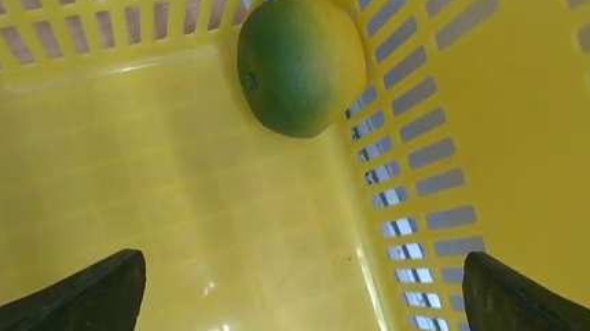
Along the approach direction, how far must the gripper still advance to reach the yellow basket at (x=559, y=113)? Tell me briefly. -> Around 64mm to go.
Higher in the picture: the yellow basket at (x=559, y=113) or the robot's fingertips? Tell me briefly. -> In the picture, the yellow basket at (x=559, y=113) appears higher than the robot's fingertips.
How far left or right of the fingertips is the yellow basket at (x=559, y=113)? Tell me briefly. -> Something like 90mm to the right.
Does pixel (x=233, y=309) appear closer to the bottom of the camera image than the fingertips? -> Yes.
